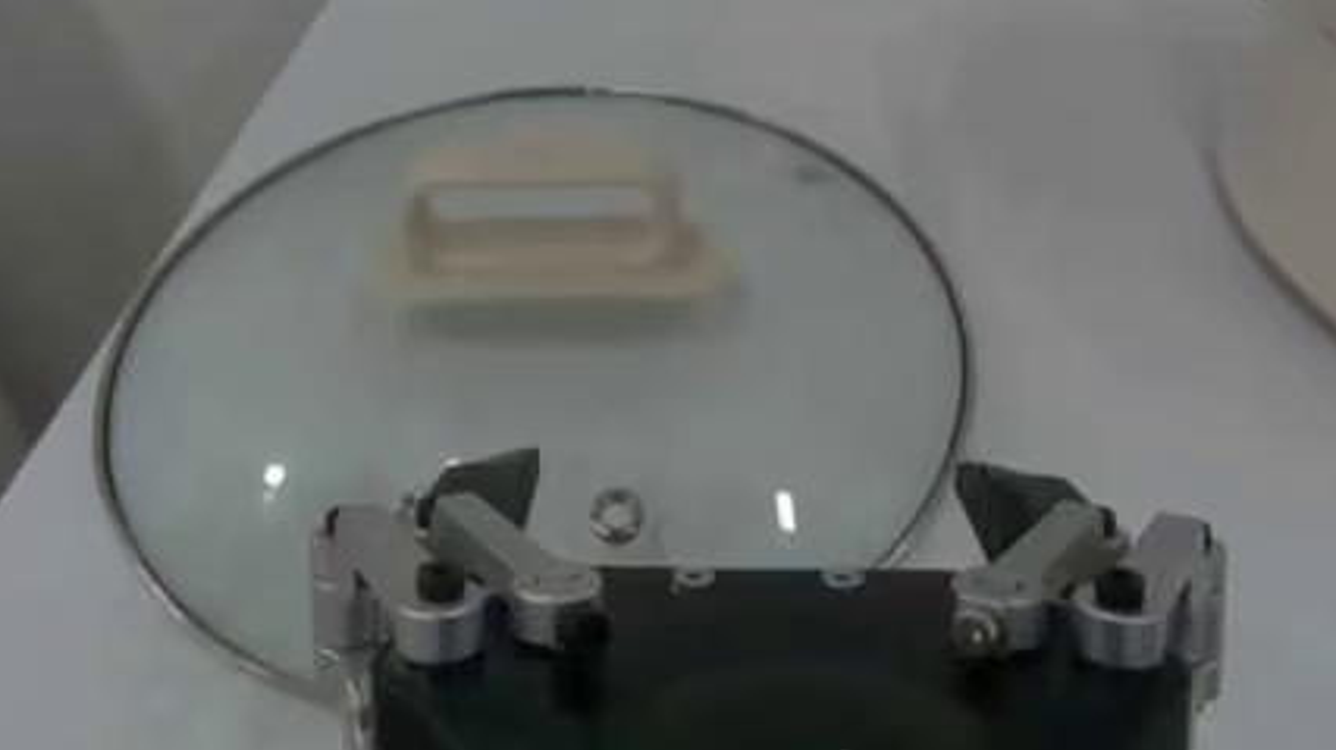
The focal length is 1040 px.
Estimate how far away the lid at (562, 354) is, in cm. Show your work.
True size: about 28.0 cm
Endpoints: (98, 453), (945, 274)
Apparent size = sqrt((945 - 98)^2 + (453 - 274)^2) = 866 px
Depth = focal length * true size / apparent size = 1040 * 28.0 / 866 = 33.6 cm
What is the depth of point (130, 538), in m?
0.278
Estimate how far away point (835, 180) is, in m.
0.416
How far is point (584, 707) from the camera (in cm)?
13.4
